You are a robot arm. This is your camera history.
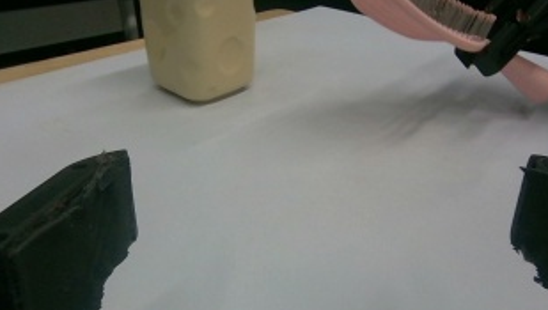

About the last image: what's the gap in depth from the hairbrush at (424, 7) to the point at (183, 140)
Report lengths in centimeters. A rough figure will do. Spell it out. four centimetres
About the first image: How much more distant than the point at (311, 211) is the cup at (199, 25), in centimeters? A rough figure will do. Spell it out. seven centimetres
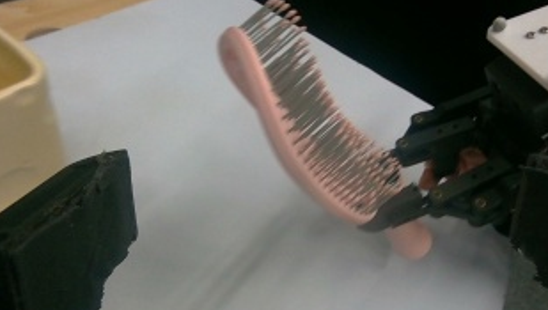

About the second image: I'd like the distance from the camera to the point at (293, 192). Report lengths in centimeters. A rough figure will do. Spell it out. thirty-four centimetres
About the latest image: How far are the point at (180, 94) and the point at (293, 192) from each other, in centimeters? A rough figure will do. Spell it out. fifteen centimetres
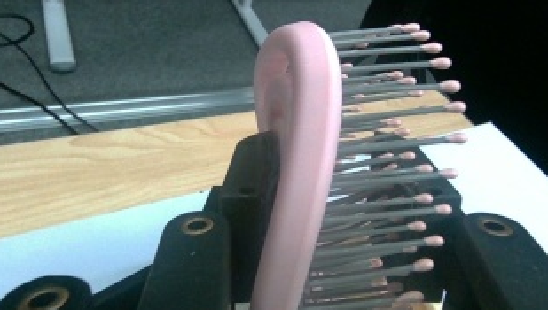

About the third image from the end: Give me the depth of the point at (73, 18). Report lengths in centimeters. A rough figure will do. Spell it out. one hundred sixty-four centimetres
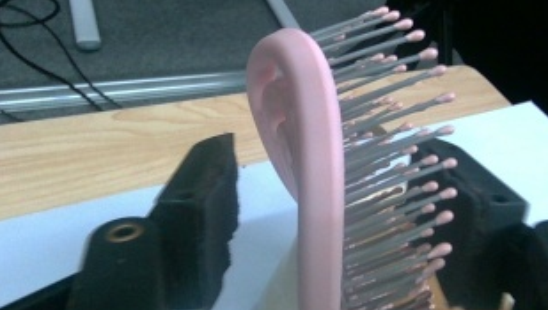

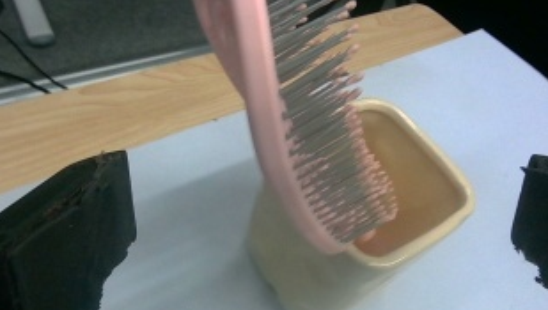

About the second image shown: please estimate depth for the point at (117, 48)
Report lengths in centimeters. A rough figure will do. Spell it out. forty-one centimetres
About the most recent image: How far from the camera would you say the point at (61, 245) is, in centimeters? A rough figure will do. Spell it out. six centimetres
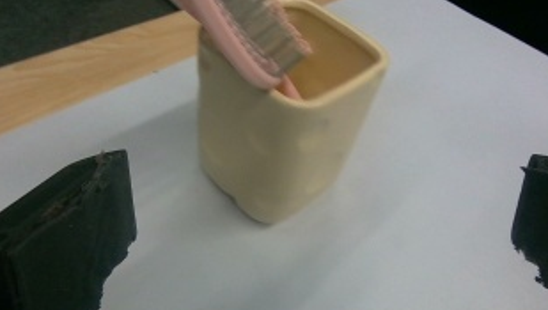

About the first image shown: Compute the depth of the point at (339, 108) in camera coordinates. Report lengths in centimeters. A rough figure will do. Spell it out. thirty-six centimetres
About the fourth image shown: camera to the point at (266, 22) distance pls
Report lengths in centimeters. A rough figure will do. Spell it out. one hundred fifty-five centimetres
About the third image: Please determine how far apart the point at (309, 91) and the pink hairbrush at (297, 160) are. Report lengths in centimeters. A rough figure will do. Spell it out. one centimetre
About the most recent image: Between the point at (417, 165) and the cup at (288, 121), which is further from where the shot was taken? the point at (417, 165)
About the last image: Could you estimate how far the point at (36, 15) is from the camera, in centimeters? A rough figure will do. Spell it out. one hundred thirty-seven centimetres
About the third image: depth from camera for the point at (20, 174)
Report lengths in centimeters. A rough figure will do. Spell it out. thirty centimetres
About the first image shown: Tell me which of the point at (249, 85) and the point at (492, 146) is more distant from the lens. the point at (249, 85)
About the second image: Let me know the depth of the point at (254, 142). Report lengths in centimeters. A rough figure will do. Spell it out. thirty-seven centimetres
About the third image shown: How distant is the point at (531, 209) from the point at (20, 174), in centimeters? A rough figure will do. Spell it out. forty-eight centimetres
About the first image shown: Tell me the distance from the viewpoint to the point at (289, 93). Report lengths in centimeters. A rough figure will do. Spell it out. thirty-nine centimetres
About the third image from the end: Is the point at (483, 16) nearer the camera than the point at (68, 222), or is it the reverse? the point at (68, 222)
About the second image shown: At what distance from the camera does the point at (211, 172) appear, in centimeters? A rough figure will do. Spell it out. thirty-four centimetres
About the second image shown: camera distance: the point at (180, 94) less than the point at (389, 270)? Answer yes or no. no
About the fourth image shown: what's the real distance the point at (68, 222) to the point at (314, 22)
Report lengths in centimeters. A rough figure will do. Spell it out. one hundred fifty-five centimetres
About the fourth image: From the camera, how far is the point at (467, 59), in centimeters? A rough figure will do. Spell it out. one hundred twenty-six centimetres
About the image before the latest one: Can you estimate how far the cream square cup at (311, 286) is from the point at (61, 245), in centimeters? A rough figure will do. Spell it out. fifteen centimetres
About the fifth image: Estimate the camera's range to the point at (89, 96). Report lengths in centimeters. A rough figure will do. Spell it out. thirty-four centimetres
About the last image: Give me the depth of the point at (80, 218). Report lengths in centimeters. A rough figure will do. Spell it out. seven centimetres
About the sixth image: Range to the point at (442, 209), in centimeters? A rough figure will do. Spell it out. twenty-eight centimetres
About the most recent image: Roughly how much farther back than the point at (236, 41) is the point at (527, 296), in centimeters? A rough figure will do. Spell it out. eleven centimetres
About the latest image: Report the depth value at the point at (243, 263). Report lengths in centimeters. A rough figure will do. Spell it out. twenty-four centimetres
